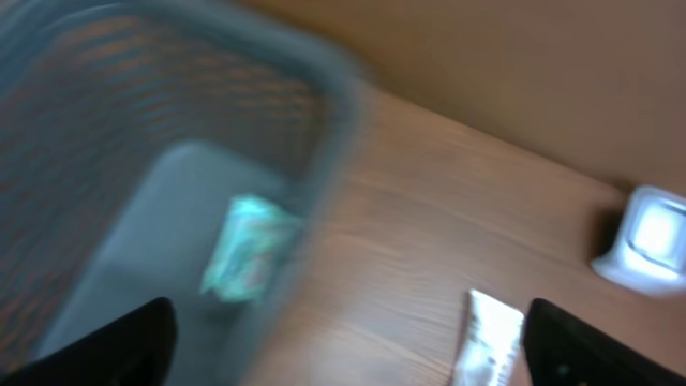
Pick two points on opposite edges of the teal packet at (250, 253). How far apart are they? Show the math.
Real size ≈ 14.1 cm
Edge pixels: (232, 302), (270, 202)
Apparent size = √((270 - 232)² + (302 - 202)²) = 107 px
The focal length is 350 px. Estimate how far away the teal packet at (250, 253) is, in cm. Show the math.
Distance = focal length × real size / apparent size = 350 × 14.1 / 107 = 46.1 cm
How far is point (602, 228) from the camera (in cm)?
56.8
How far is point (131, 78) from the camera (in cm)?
39.3
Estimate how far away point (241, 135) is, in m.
0.451
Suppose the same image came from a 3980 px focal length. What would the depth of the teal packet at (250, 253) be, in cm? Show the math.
Distance = focal length × real size / apparent size = 3980 × 14.1 / 107 = 524.5 cm
